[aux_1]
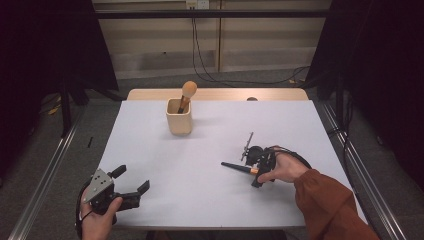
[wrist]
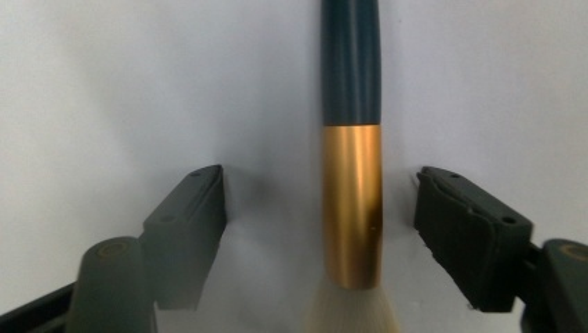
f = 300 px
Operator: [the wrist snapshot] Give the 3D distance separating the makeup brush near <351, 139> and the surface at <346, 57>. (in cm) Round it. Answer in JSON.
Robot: {"estimate_cm": 2}
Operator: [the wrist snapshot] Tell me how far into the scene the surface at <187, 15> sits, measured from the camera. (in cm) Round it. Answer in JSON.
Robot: {"estimate_cm": 9}
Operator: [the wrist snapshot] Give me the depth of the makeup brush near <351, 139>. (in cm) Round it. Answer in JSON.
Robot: {"estimate_cm": 7}
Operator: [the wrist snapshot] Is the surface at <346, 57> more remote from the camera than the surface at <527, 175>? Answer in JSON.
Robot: {"estimate": false}
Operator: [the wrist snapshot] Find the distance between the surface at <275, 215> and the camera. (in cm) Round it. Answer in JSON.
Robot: {"estimate_cm": 11}
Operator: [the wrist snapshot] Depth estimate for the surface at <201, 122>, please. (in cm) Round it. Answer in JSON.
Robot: {"estimate_cm": 10}
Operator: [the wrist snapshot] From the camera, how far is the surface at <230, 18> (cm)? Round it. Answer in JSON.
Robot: {"estimate_cm": 9}
